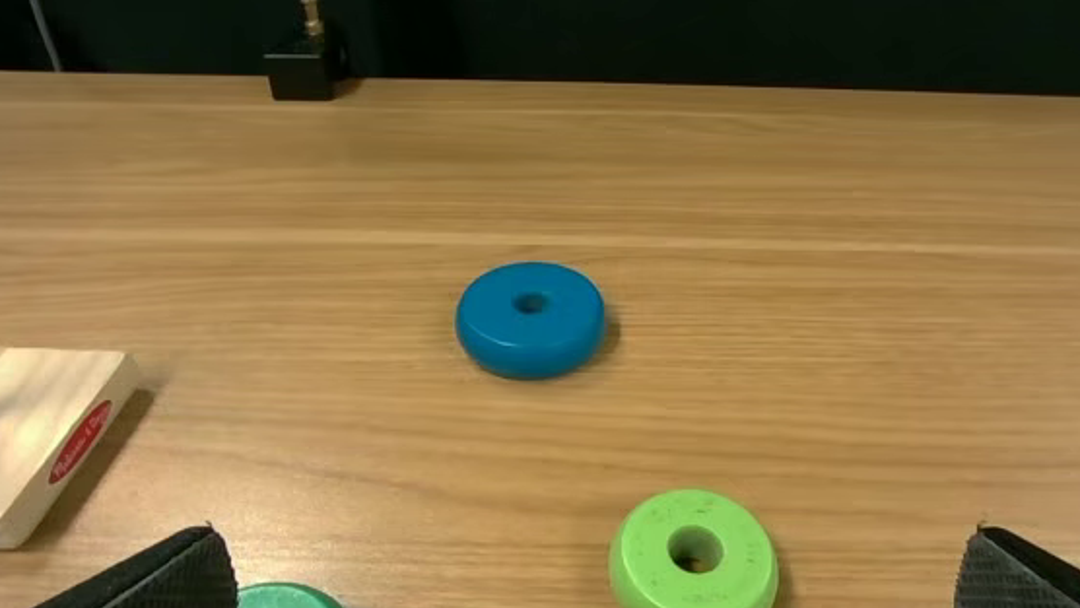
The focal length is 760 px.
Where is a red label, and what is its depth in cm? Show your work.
Pixel: (88, 432)
Edge pixels: (49, 483), (110, 402)
Apparent size = √((110 - 49)² + (483 - 402)²) = 101 px
Physical size ≈ 3.7 cm
Depth = focal length · physical size / apparent size = 760 · 3.7 / 101 = 27.8 cm
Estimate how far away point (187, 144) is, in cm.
50.7
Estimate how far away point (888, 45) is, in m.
0.712
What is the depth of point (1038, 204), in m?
0.462
